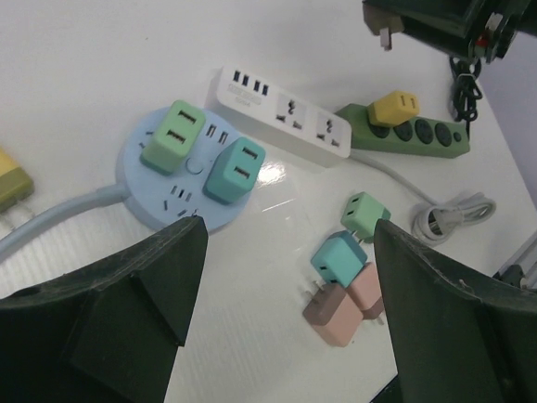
Which direction, left or right as seen by the camera, moves the white power strip located at (266, 112) horizontally farther from the yellow plug located at (399, 106)?
Answer: left
Want the yellow plug located at (399, 106) closer to the image centre? Push it from which side, right or left?
Answer: right
